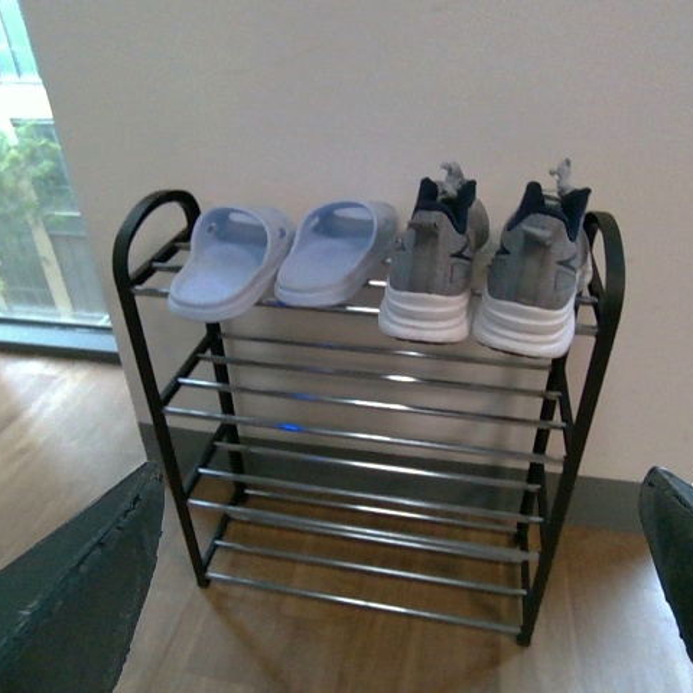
Operator: How many cm is the slipper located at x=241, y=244 from the camera along each axis? The axes are x right, y down, z forward; give signed x, y, z.
Robot: [-11.1, -10.6, 56.0]
Operator: position of the grey sneaker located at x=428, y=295 wrt camera, x right, y down, z forward, units cm?
Robot: [5.8, -4.7, 46.3]
